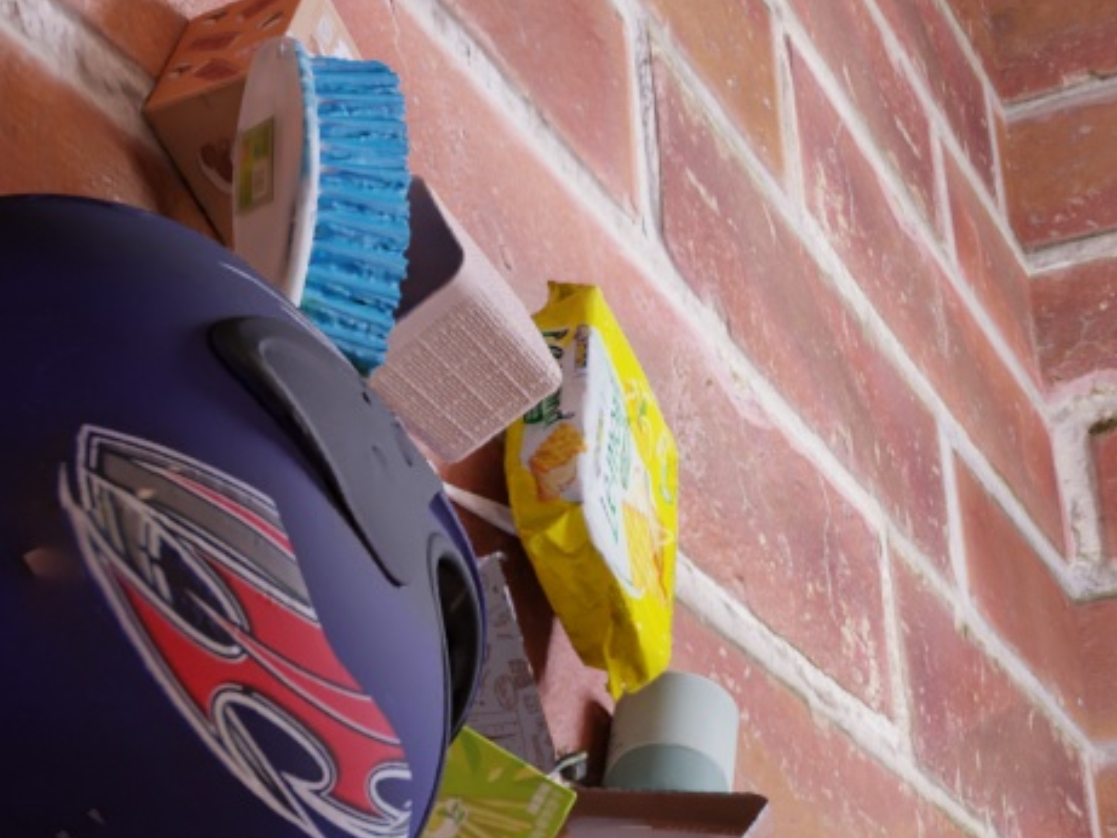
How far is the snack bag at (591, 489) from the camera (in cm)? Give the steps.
Opposite edges: (597, 285), (610, 694)
Physical size: about 25.8 cm
Size in pixels = sqrt((610 - 597)^2 + (694 - 285)^2) = 409 px
Focal length: about 2220 px
Distance = focal length * physical size / size in pixels = 2220 * 25.8 / 409 = 140.0 cm
